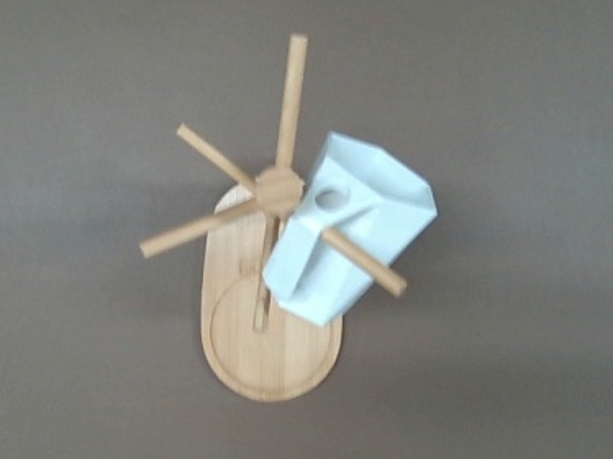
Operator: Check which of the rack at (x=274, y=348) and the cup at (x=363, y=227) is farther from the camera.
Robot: rack
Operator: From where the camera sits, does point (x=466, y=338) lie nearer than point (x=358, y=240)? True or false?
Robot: False
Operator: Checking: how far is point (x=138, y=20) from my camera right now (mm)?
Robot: 619
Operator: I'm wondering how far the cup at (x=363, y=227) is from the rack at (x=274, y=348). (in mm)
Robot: 278
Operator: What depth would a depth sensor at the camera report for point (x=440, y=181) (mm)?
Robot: 636
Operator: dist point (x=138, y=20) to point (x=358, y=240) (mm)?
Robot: 374
